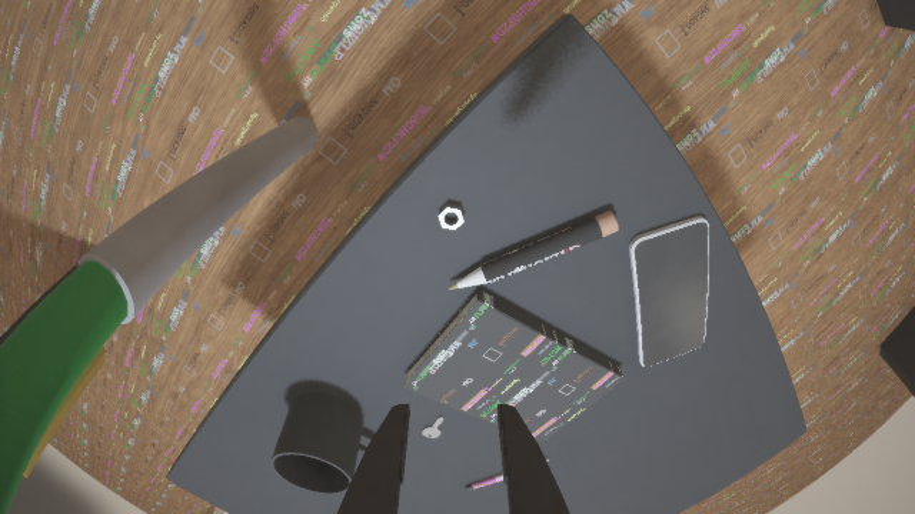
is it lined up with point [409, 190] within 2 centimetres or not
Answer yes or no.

No

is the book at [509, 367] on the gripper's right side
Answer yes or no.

Yes

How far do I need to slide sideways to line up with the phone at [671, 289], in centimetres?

19.0 centimetres to the right

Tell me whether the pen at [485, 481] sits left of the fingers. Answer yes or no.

No

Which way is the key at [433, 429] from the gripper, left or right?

Left

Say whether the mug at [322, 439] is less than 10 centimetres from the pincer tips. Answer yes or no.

No

